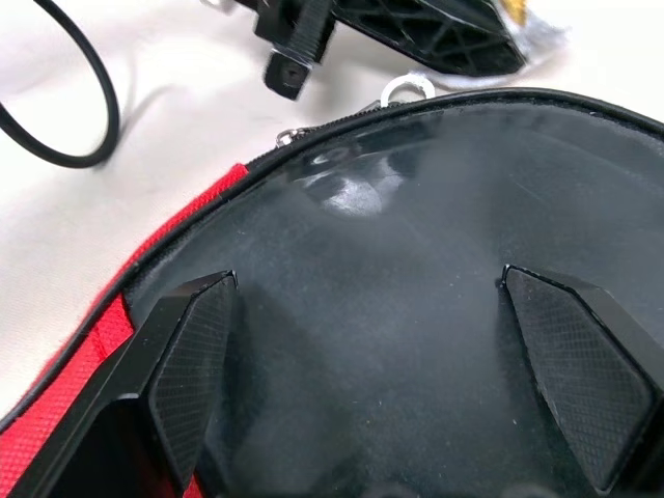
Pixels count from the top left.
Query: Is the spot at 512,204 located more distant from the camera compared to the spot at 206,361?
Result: Yep
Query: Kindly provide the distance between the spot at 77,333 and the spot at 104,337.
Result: Roughly 1.0 cm in a straight line.
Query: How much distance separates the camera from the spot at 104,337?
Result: About 9.8 cm from the camera.
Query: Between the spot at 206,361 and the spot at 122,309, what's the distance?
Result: They're about 3.9 cm apart.
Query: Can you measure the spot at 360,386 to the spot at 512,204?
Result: Looks like 6.9 cm.
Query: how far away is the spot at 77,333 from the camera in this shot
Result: It's roughly 10.2 cm from the lens.
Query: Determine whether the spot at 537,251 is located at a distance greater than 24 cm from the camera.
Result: Nope
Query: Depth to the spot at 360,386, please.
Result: Maybe 9.9 cm.
